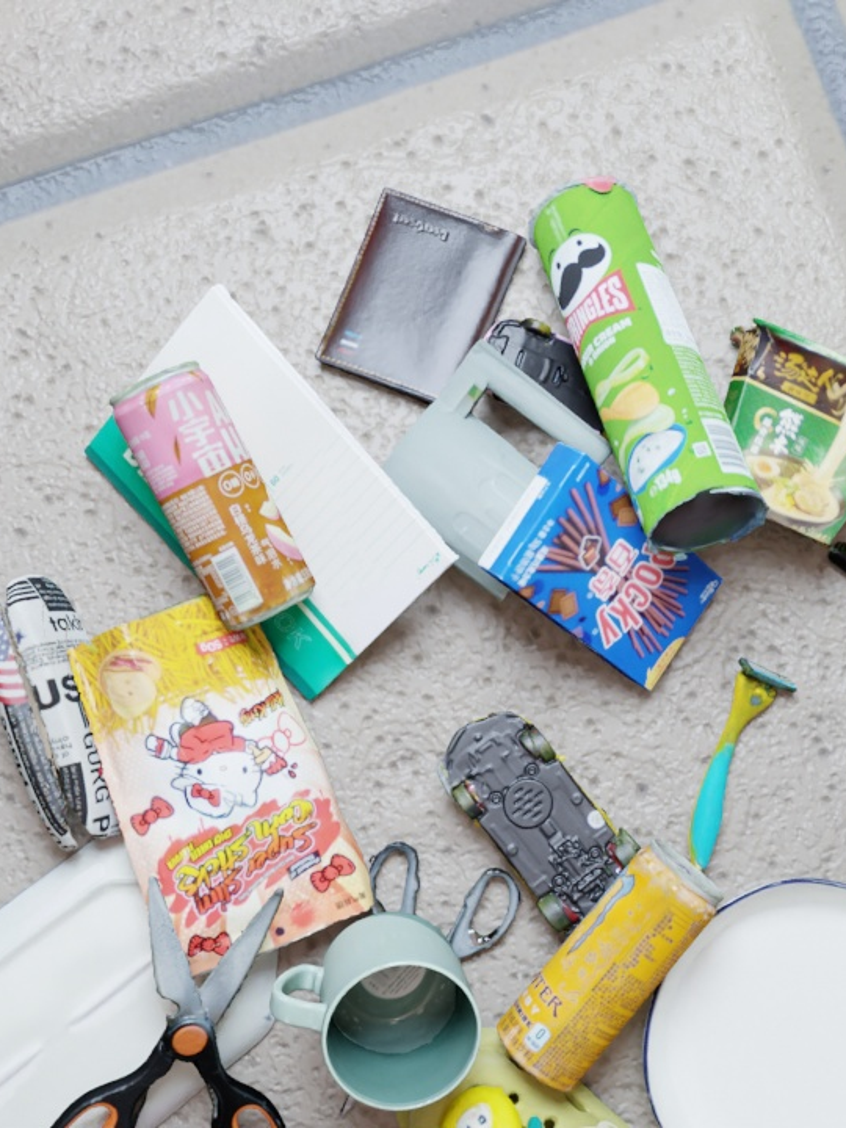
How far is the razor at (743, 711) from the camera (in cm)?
89.0
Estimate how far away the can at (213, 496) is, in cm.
81.5
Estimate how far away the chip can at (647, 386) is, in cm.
83.5
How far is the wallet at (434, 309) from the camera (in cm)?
90.1
